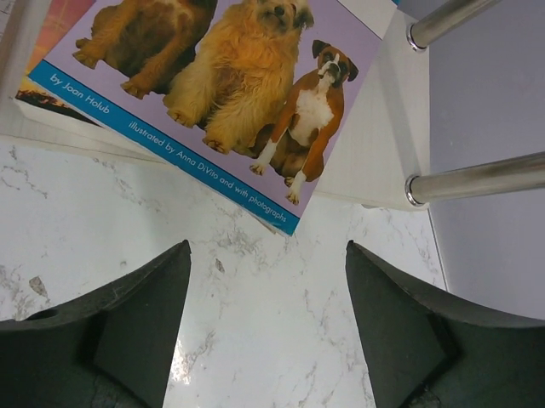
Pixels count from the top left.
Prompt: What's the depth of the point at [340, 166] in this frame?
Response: approx. 27.1 cm

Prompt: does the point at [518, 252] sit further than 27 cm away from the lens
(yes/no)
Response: yes

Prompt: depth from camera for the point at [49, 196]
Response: approx. 23.0 cm

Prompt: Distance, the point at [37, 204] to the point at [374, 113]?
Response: approx. 27.5 cm

